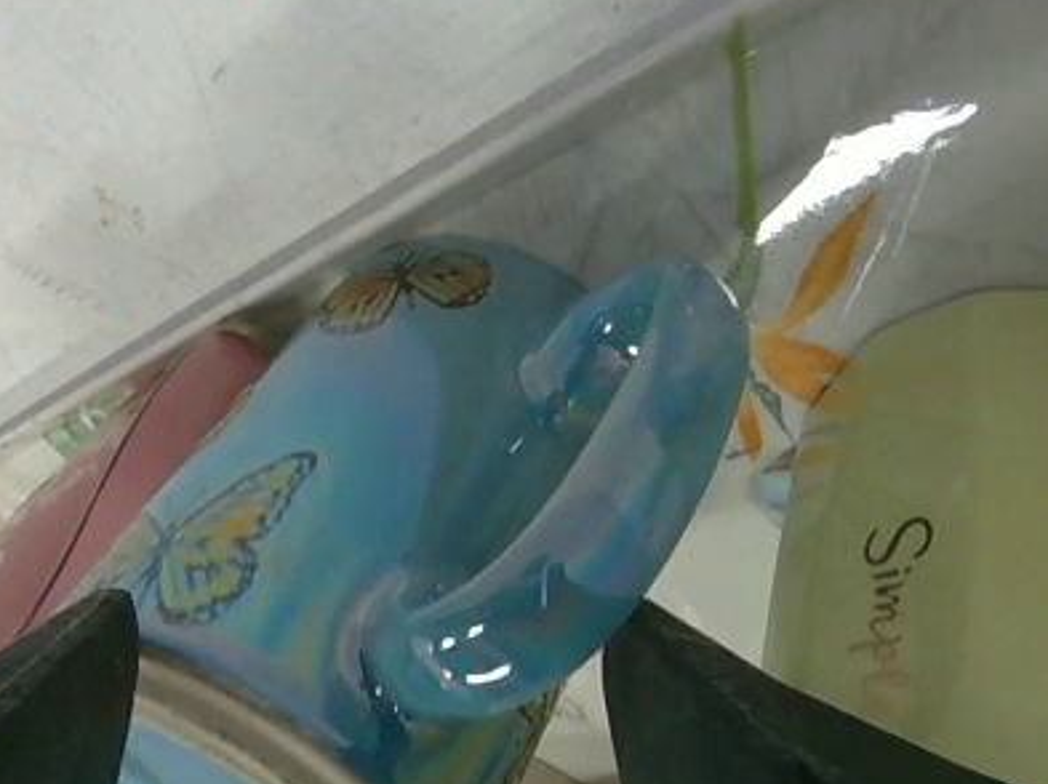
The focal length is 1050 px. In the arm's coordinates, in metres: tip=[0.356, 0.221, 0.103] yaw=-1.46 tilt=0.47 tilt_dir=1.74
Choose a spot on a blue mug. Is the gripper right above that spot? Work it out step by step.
Blue mug: pixel (460, 476)
Spot straight below the gripper: (415, 534)
Offset right in the picture ~ 0.000 m
Offset up in the picture ~ -0.004 m
Picture right, in the arm's axes = (cos(yaw), sin(yaw)) = (cos(-1.46), sin(-1.46)) = (0.111, -0.994)
Picture up, in the arm's axes = (-sin(yaw), cos(yaw)) = (0.994, 0.111)
Move = offset right * picture right + offset up * picture up = 0.000 * (0.111, -0.994) + (-0.004) * (0.994, 0.111) = (-0.004, 0.000) m
Goal = tip + move = (0.356, 0.221) + (-0.004, 0.000) = (0.352, 0.221) m
Length of the move = sqrt((-0.004)**2 + 0.000**2) = 0.004 m
Lined up (within 0.02 m)? 0.004 < 0.02, so yes
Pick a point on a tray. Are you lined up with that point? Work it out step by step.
Tray: pixel (993, 97)
Spot straight below the gripper: (415, 534)
Offset right in the picture ~ 0.053 m
Offset up in the picture ~ 0.046 m
Picture right, in the arm's axes = (cos(yaw), sin(yaw)) = (cos(-1.46), sin(-1.46)) = (0.111, -0.994)
Picture up, in the arm's axes = (-sin(yaw), cos(yaw)) = (0.994, 0.111)
Move = offset right * picture right + offset up * picture up = 0.053 * (0.111, -0.994) + 0.046 * (0.994, 0.111) = (0.052, -0.048) m
Goal = tip + move = (0.356, 0.221) + (0.052, -0.048) = (0.408, 0.173) m
Length of the move = sqrt(0.052**2 + (-0.048)**2) = 0.071 m
Lined up (within 0.02 m)? 0.071 >= 0.02, so no
